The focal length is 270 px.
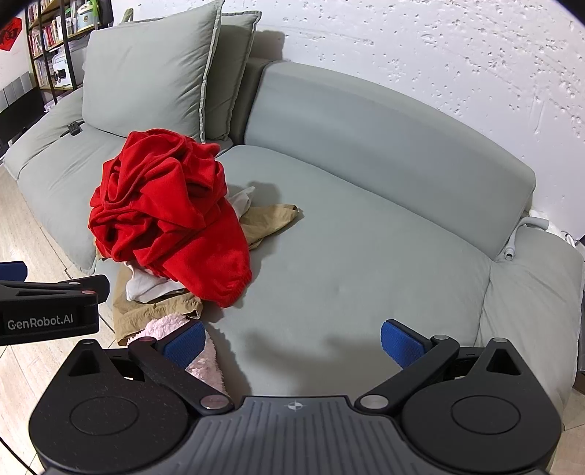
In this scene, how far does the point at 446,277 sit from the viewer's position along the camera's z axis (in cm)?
57.1

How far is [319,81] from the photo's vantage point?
2.496 feet

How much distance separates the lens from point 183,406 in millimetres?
50

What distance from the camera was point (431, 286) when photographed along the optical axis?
0.556 meters

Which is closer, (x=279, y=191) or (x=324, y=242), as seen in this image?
(x=324, y=242)

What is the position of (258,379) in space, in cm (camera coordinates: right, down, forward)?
(-5.9, 24.2, 42.0)

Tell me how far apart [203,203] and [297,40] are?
2.402 ft

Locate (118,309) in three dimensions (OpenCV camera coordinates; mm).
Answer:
(-343, 136, 445)

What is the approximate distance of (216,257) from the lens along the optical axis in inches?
19.21

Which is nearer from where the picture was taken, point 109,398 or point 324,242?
point 109,398

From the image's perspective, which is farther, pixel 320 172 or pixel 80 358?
pixel 320 172

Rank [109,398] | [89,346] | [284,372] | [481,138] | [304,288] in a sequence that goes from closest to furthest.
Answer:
[109,398]
[89,346]
[284,372]
[304,288]
[481,138]

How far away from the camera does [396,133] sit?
708mm

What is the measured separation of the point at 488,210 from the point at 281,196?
0.600 m

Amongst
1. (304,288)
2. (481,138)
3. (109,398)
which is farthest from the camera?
(481,138)

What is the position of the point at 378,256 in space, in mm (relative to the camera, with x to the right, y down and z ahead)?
(194, 41, 598)

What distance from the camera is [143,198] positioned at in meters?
0.374

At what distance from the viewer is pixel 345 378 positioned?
425mm

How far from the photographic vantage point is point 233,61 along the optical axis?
29.85 inches

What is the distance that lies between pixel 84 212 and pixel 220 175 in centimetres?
57.3

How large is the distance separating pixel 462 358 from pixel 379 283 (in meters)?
0.500

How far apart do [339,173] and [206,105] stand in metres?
0.501

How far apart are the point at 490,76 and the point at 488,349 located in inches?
33.82
